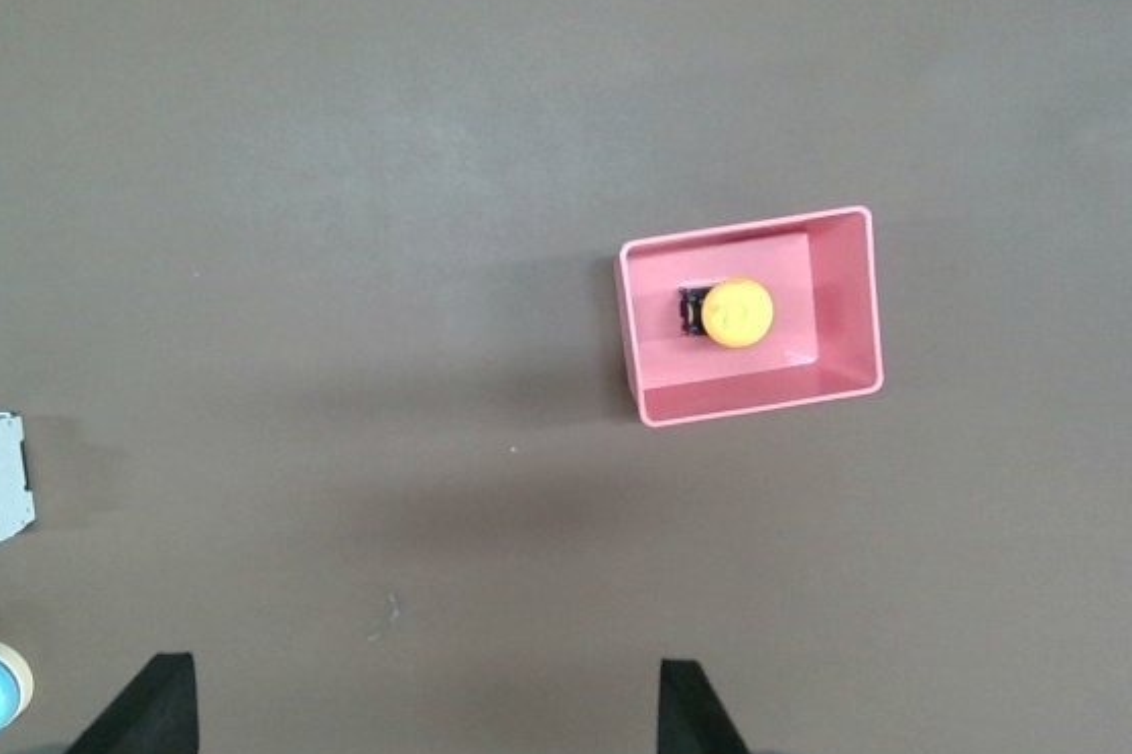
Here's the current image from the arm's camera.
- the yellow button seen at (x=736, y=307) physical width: 3.8 centimeters
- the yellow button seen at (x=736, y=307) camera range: 43.6 centimeters
